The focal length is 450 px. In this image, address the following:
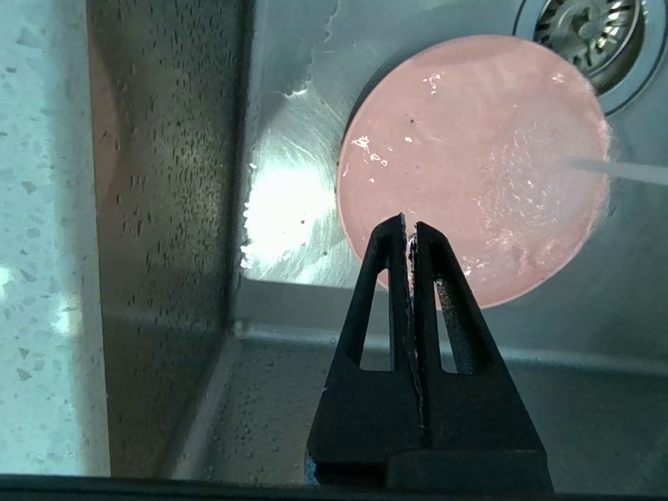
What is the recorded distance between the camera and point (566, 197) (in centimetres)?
32.3

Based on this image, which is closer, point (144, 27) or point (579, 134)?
point (144, 27)

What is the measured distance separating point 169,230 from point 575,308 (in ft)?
1.105

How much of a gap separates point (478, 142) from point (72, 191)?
0.265 meters

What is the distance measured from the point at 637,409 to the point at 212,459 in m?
0.335

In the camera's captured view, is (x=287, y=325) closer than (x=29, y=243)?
No

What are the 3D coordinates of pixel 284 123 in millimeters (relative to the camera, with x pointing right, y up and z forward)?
(-33, 89, 321)

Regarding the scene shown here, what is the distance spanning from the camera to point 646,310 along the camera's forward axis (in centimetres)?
38.4

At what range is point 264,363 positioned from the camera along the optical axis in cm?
35.5

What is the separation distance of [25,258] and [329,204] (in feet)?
0.771

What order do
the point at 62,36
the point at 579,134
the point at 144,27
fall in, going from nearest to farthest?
the point at 62,36
the point at 144,27
the point at 579,134

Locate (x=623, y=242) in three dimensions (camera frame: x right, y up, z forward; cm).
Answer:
(24.4, 0.7, 36.4)

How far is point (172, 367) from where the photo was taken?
0.800ft

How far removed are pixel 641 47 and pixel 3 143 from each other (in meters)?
0.388

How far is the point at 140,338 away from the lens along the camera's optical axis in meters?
0.191

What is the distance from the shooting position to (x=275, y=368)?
352mm

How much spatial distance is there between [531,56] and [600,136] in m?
0.076

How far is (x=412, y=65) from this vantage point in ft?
0.969

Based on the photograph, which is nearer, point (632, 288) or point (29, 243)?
point (29, 243)

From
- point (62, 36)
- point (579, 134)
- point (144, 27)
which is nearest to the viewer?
point (62, 36)

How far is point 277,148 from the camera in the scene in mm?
327

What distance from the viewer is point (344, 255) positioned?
1.185ft

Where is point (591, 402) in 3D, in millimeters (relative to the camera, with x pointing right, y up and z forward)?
(212, -125, 357)
